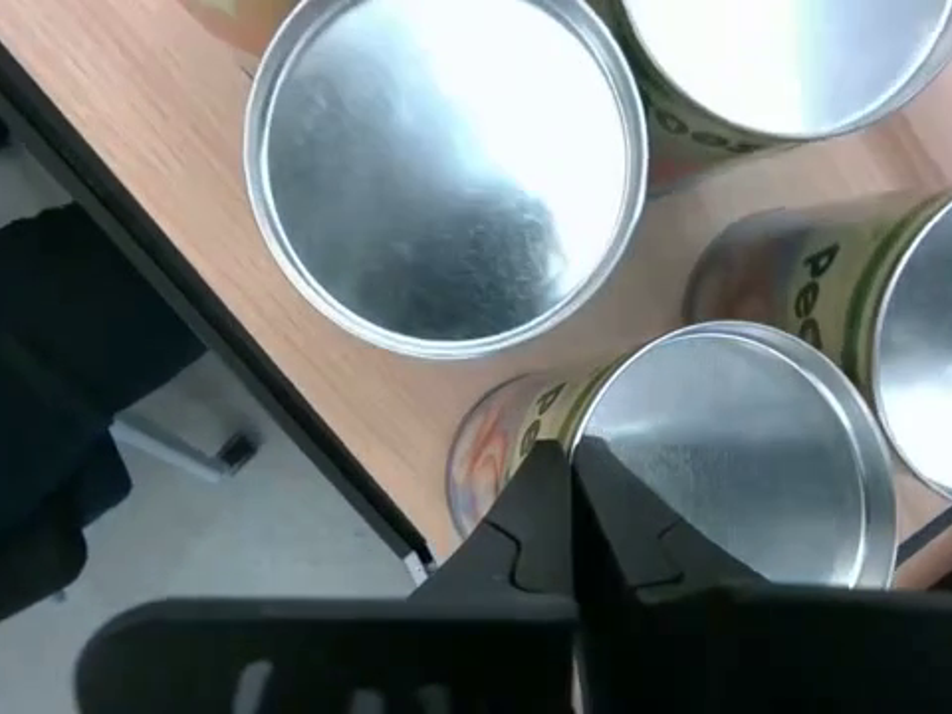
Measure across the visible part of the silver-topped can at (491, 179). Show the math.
True span ≈ 7.4 cm
Edge pixels: (246, 179), (643, 179)
Span in pixels = 643 − 246 = 397 px
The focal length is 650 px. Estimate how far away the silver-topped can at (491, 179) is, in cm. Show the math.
Depth = focal length × true span ÷ span in pixels = 650 × 7.4 ÷ 397 = 12.1 cm
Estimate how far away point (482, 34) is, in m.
0.116
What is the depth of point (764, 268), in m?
0.171
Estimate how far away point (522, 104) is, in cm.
11.9
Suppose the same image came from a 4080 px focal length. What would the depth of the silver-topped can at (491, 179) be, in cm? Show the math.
Depth = focal length × true span ÷ span in pixels = 4080 × 7.4 ÷ 397 = 76.1 cm
